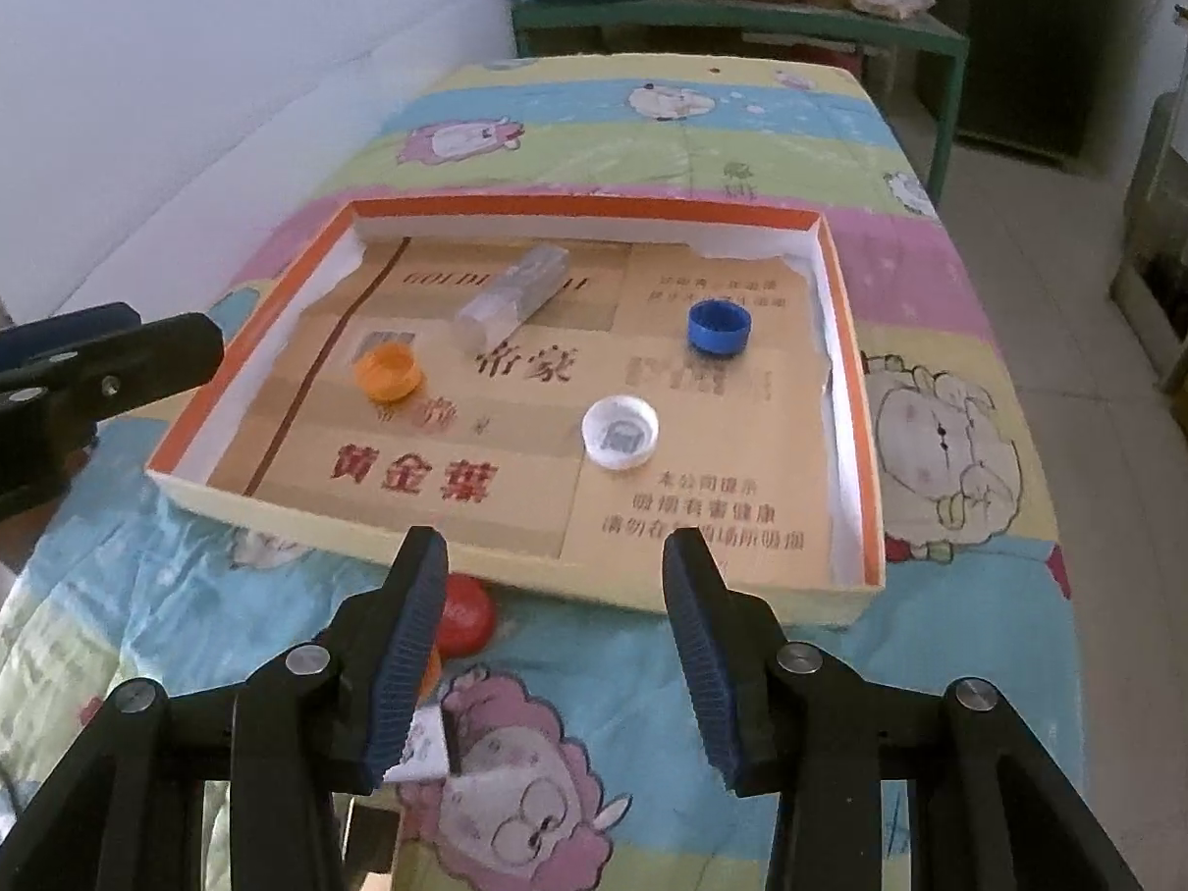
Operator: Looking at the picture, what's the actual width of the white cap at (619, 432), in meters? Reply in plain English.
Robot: To fit around the white cap at (619, 432), the fingers should spread 0.031 metres.
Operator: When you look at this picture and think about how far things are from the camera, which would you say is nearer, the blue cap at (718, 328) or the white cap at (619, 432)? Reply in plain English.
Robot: In the depth comparison of the blue cap at (718, 328) and the white cap at (619, 432), the closer one is the white cap.
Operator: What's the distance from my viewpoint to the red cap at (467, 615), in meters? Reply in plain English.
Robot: The red cap at (467, 615) sits 0.195 metres from the camera.
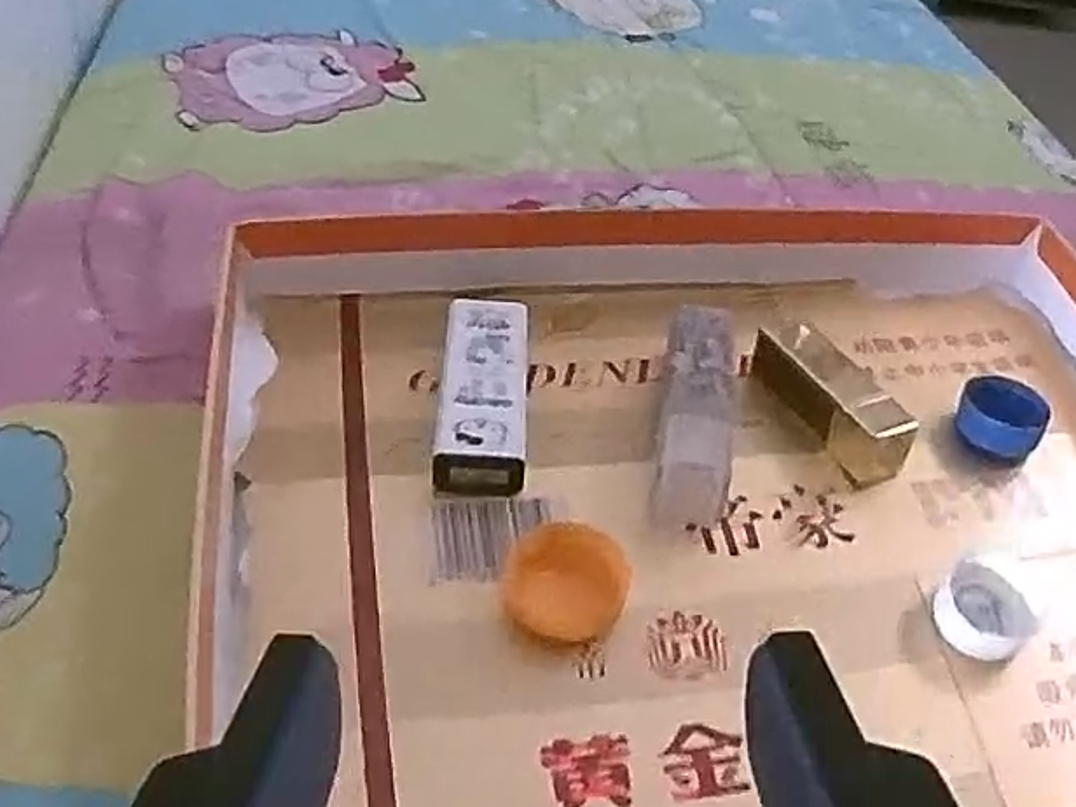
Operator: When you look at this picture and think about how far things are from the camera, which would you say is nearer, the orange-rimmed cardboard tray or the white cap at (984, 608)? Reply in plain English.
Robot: In the depth comparison of the orange-rimmed cardboard tray and the white cap at (984, 608), the closer one is the white cap.
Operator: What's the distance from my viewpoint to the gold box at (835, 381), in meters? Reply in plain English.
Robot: The gold box at (835, 381) sits 0.313 metres from the camera.
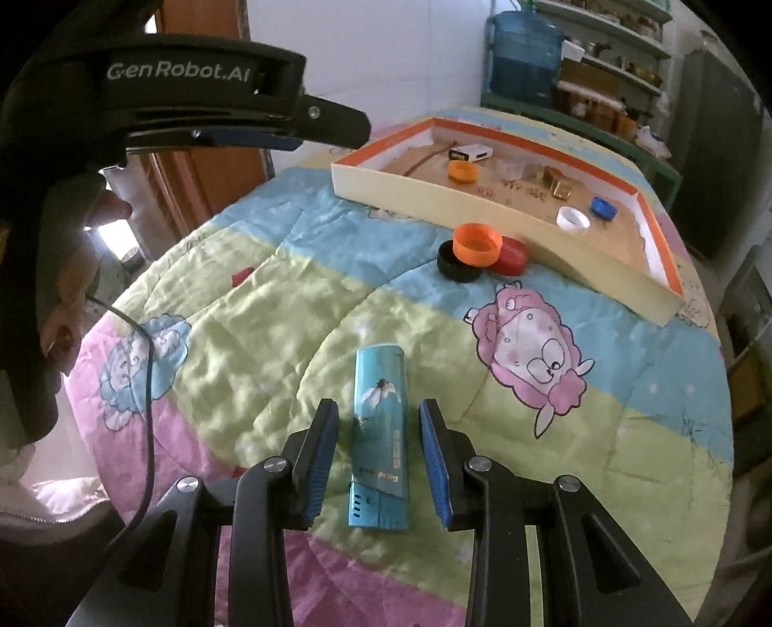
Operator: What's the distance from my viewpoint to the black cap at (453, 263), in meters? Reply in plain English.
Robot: The black cap at (453, 263) sits 0.170 metres from the camera.
